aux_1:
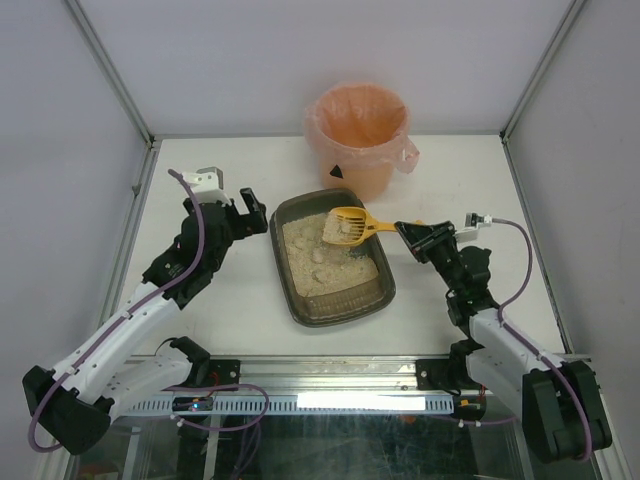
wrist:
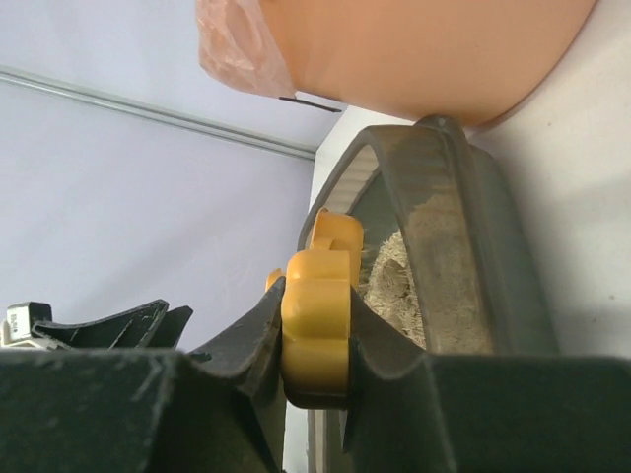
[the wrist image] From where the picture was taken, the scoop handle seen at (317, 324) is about 92 millimeters away.
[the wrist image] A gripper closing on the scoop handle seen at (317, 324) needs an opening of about 17 millimeters.
